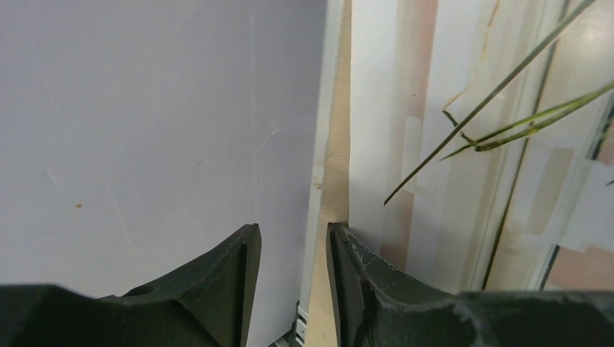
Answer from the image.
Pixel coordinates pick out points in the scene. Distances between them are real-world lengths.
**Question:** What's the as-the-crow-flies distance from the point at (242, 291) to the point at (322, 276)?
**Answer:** Approx. 8.0 cm.

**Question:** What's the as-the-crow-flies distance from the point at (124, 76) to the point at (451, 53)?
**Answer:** Approx. 11.7 cm.

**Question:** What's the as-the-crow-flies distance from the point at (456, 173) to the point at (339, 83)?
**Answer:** Approx. 5.6 cm.

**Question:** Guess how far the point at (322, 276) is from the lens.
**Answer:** Approx. 17.9 cm.

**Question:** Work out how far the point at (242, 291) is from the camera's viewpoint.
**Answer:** Approx. 10.7 cm.

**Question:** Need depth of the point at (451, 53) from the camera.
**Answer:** Approx. 8.8 cm.

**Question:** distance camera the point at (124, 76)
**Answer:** Approx. 11.9 cm.

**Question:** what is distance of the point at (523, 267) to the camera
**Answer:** Approx. 9.2 cm.

